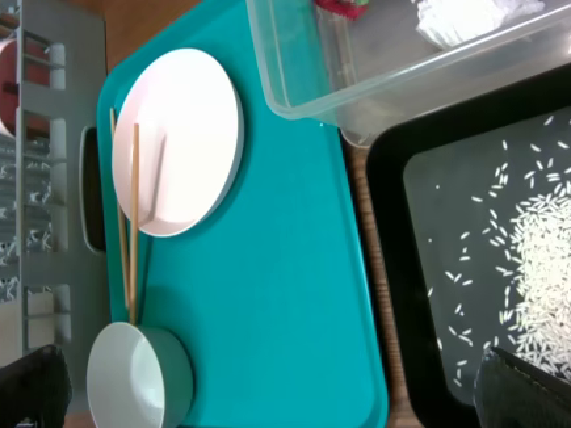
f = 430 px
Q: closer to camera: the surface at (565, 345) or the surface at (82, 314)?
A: the surface at (565, 345)
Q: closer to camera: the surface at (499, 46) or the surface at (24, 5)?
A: the surface at (499, 46)
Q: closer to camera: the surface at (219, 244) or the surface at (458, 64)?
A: the surface at (458, 64)
